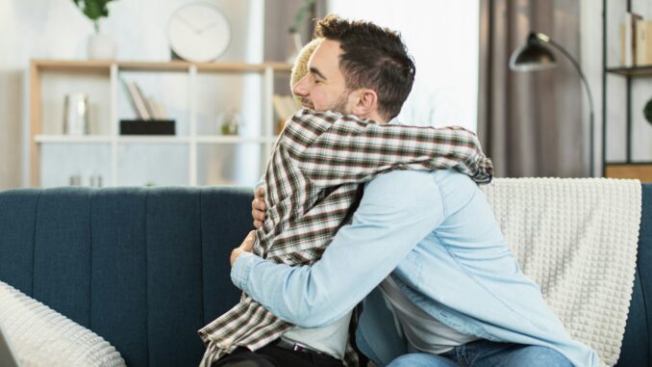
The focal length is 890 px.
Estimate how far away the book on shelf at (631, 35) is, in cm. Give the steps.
Edge pixels: (633, 12), (625, 66)
Actual size ≈ 26.2 cm
Size in pixels = √((633 − 625)² + (66 − 12)²) = 55 px
Distance = focal length × actual size ÷ size in pixels = 890 × 26.2 ÷ 55 = 424.0 cm
